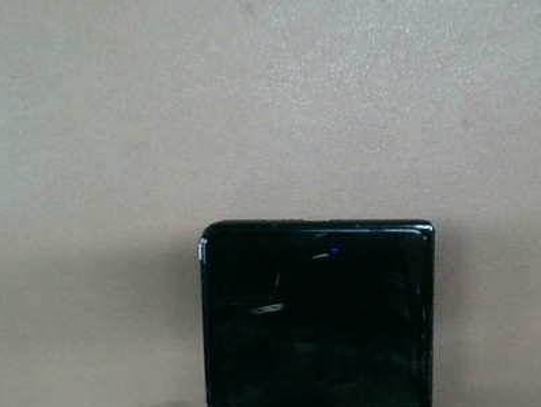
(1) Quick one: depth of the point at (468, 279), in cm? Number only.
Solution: 16.1
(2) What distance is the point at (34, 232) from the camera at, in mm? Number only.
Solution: 176
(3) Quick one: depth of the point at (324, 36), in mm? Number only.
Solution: 161
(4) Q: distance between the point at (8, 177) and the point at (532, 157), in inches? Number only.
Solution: 6.4
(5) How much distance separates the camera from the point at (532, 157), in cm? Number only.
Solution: 15.5
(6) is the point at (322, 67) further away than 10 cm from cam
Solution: yep
